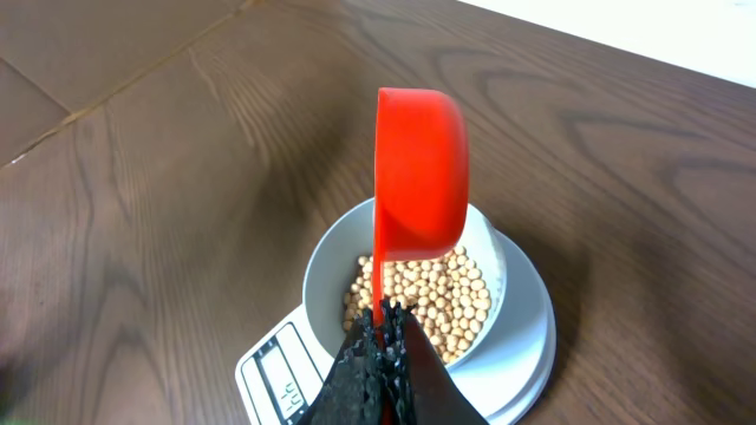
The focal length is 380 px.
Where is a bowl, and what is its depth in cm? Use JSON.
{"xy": [345, 243], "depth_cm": 26.2}
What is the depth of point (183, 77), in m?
0.704
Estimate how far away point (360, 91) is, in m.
0.488
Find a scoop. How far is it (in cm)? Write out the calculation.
Location: (421, 136)
Opposite edges: (376, 205), (466, 207)
Apparent size = √((466 - 376)² + (207 - 205)²) = 90 px
Real size ≈ 2.7 cm
Distance from the camera = focal length · real size / apparent size = 380 · 2.7 / 90 = 11.4 cm
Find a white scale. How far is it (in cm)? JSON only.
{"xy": [285, 366], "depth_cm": 28.2}
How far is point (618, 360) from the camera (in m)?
0.232
